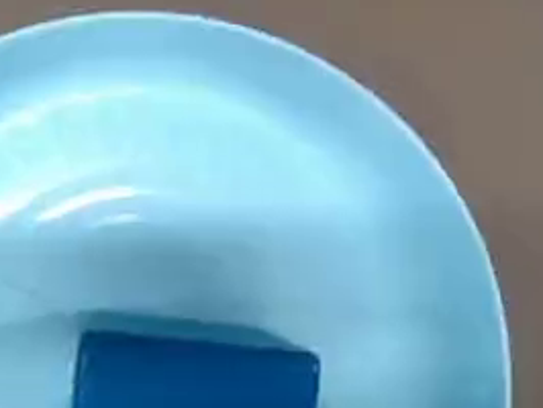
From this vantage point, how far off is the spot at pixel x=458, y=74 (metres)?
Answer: 0.234 m from the camera.
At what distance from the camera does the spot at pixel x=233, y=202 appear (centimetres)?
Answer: Depth: 21.1 cm.
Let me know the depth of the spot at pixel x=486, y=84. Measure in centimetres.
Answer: Close to 23.6 cm.
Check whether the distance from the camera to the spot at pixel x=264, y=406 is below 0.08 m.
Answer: no
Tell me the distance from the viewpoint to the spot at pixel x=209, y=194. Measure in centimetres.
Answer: The spot at pixel x=209, y=194 sits about 20.9 cm away.
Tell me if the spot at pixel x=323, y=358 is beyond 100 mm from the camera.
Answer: yes
